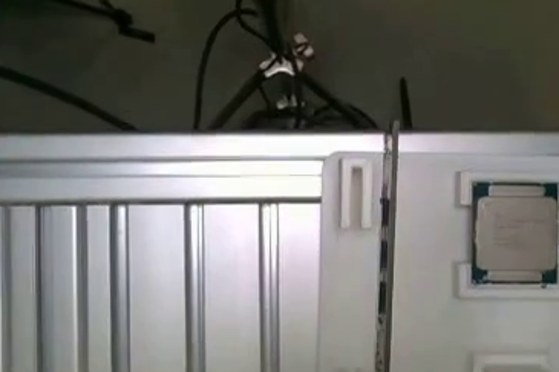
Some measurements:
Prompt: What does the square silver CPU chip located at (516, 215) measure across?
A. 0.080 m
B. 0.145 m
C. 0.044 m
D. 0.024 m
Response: C.

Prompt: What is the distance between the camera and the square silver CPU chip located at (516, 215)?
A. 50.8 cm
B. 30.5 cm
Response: B.

